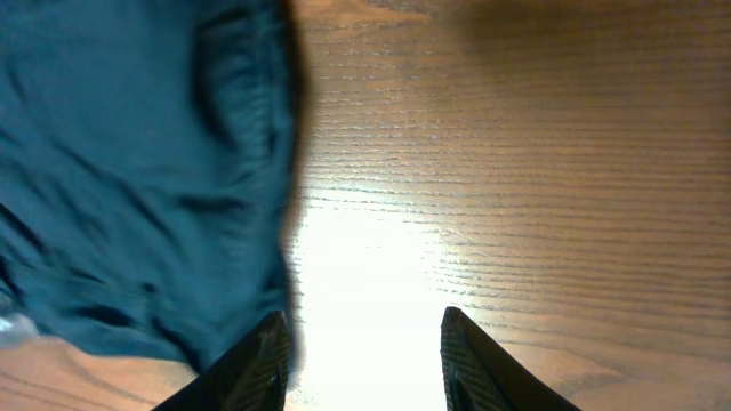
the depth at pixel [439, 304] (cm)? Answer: Around 20.7 cm
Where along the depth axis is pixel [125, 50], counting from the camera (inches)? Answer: Around 7.9 in
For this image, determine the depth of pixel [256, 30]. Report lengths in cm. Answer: Around 18.5 cm
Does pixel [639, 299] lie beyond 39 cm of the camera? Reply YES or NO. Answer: NO
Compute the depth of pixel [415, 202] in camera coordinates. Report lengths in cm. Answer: Around 19.4 cm
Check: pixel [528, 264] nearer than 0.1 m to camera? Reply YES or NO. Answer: NO
